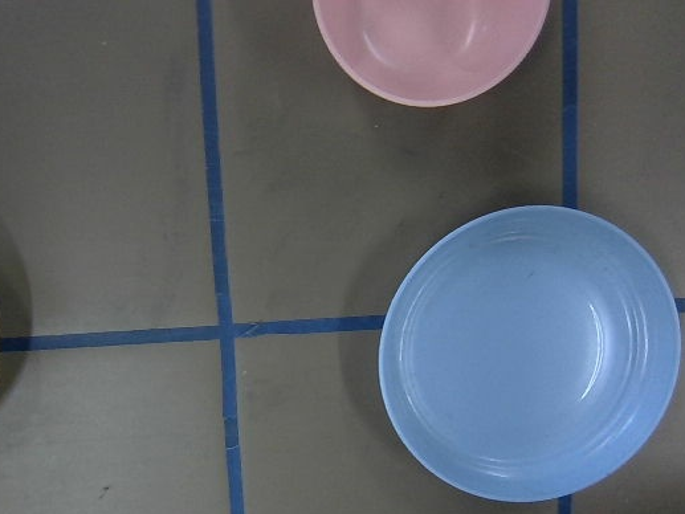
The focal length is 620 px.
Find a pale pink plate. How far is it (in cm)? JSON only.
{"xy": [415, 52], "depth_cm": 39.9}
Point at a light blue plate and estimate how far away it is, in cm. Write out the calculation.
Location: (530, 351)
Opposite edges: (422, 461), (639, 245)
Size in the image = √((639 - 422)² + (461 - 245)²) = 306 px
Actual size ≈ 20.0 cm
Distance = focal length · actual size / size in the image = 620 · 20.0 / 306 = 40.5 cm
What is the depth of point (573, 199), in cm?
41.7
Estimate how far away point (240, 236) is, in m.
0.422
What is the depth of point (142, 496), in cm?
44.8
